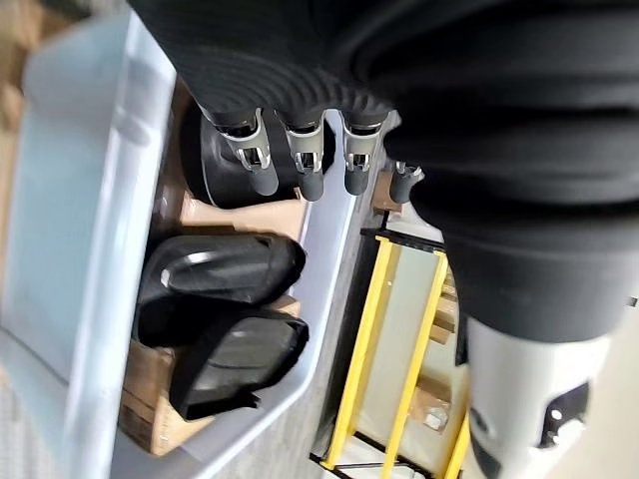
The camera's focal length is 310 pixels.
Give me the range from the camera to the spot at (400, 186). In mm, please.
159
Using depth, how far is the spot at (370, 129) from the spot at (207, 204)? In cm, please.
22.4
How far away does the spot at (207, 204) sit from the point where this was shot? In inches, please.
12.3
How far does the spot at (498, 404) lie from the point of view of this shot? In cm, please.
6.6
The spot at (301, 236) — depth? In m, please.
0.535
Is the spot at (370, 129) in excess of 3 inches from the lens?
yep
